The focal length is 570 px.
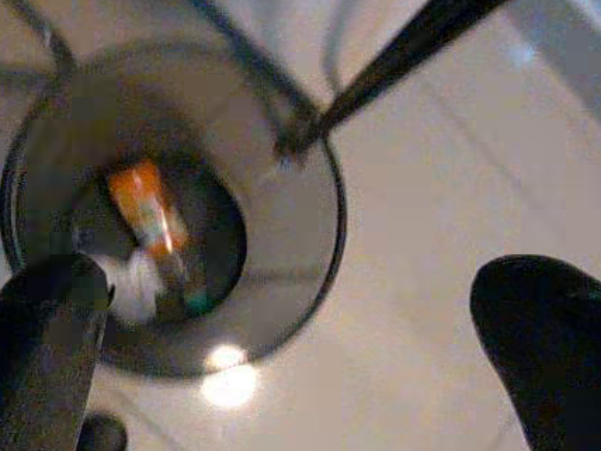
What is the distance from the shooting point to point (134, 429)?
0.620 m

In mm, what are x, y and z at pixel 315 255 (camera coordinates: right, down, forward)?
(11, 23, 455)

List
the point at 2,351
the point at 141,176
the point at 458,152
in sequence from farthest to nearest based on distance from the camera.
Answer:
the point at 458,152 → the point at 141,176 → the point at 2,351

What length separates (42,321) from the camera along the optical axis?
0.070m

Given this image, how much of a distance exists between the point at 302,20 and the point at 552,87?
41.5 centimetres

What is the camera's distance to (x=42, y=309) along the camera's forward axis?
72 millimetres

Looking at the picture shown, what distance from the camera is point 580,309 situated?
7.8cm

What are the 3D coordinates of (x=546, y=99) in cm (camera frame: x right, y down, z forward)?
(35.0, -18.1, 84.1)

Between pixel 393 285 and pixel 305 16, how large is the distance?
1.135 feet

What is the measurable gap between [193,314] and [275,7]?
0.350 metres

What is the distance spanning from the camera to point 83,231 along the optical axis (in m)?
0.582

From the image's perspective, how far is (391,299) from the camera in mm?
730

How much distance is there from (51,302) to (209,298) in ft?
1.782

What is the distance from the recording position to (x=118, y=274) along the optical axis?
0.587 meters

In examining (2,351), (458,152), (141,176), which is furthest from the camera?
(458,152)

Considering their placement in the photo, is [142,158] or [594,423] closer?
[594,423]

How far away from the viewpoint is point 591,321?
7.5cm

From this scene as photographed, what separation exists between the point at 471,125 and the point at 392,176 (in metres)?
0.143

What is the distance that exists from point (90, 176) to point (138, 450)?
1.009 feet

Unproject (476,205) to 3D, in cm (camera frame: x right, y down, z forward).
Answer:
(23.9, -2.7, 79.6)

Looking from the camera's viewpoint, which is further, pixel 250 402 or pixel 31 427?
pixel 250 402

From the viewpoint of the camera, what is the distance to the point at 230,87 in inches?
18.58

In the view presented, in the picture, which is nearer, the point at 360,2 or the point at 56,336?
the point at 56,336
